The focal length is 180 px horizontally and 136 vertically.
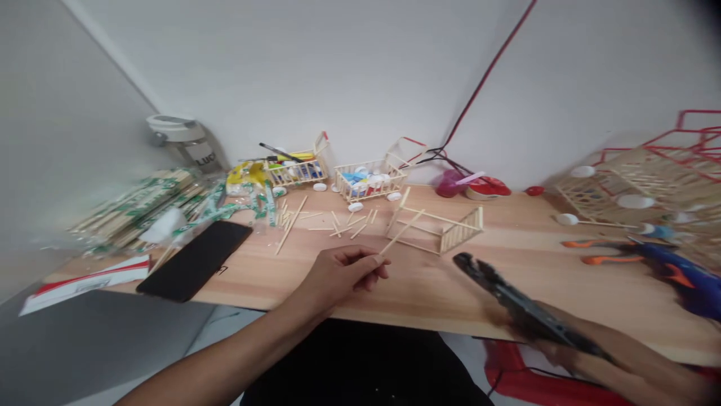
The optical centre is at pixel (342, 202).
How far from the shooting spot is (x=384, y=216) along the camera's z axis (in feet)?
1.260

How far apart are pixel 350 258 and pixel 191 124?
1.483ft

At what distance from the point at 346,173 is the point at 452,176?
26.1 centimetres

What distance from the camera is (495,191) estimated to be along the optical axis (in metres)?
0.445

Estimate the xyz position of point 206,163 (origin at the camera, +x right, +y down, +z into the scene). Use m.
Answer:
(-0.323, -0.124, 0.424)

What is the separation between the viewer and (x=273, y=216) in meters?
0.370

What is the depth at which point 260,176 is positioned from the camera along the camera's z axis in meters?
0.433

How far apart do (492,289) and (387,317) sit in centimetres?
13.4

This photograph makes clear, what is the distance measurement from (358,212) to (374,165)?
157 mm

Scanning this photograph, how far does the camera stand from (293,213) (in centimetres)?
38.8

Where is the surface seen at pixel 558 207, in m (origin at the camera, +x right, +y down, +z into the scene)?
(0.501, 0.013, 0.413)

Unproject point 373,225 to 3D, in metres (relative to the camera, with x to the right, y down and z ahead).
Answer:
(0.063, 0.060, 0.364)

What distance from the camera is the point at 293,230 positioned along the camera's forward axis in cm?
34.9

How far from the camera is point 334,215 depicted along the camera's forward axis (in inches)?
15.07

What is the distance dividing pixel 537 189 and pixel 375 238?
0.461m

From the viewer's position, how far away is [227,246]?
32.7 cm

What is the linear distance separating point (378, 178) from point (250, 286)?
0.338 m

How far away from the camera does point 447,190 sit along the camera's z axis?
1.408ft
